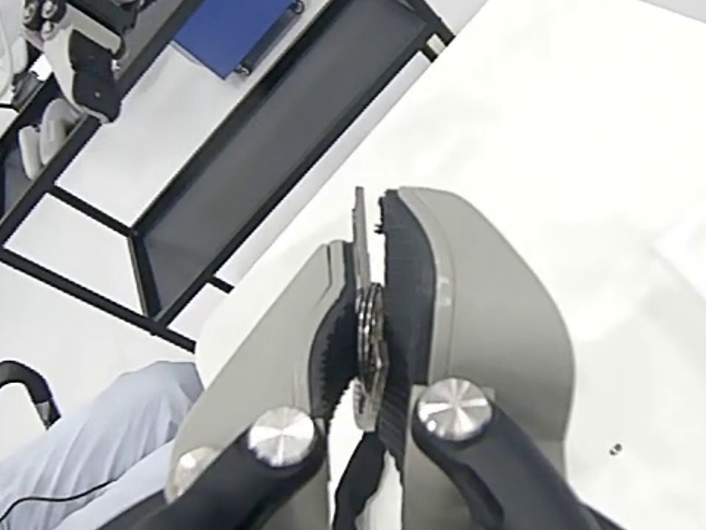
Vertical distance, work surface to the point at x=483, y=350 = 39.4 cm.
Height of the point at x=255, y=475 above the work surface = 41.7 cm.
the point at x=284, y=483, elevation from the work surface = 41.5 cm.
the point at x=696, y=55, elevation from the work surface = 0.0 cm.
